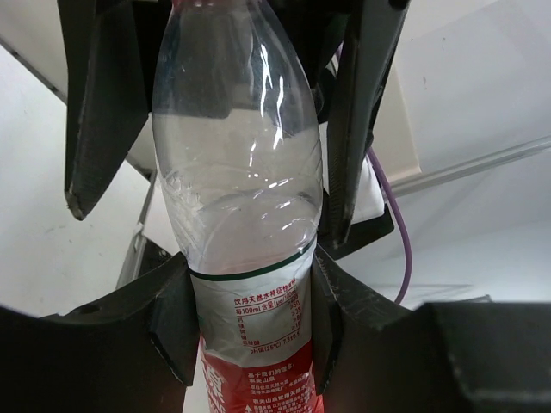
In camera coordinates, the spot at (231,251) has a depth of ten centimetres.
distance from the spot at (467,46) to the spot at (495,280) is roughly ninety-six centimetres
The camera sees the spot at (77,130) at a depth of ten centimetres.
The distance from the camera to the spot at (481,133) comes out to eighty-one centimetres.
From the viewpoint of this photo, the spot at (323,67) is sixteen centimetres away.
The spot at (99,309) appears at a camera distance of seven centimetres.
